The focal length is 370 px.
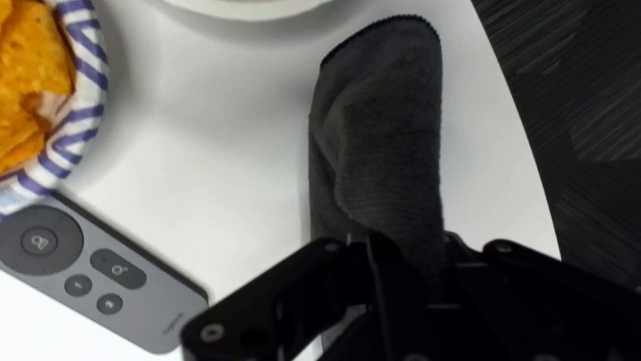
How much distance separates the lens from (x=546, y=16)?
1129 mm

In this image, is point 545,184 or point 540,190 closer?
point 540,190

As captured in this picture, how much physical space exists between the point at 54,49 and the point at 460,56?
0.767 feet

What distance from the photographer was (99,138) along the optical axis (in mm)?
195

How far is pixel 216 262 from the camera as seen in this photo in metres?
0.23

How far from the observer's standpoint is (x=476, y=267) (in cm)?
10.3

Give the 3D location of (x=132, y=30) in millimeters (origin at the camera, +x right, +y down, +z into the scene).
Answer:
(-98, -78, 189)

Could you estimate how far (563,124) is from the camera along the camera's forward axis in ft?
4.05

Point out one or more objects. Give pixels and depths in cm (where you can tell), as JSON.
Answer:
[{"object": "towel", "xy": [387, 135]}, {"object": "grey remote", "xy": [125, 280], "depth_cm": 21.1}]

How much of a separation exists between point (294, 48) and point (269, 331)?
0.17 metres

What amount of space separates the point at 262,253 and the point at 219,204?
0.143 ft

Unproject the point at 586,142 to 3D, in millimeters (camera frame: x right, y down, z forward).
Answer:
(915, -140, 1277)

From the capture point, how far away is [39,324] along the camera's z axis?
0.21 m

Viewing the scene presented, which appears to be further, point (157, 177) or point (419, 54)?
point (157, 177)

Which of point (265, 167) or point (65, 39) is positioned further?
point (265, 167)

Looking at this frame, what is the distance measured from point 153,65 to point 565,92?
136.6cm

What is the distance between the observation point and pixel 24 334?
0.20m

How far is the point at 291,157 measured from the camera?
0.23m
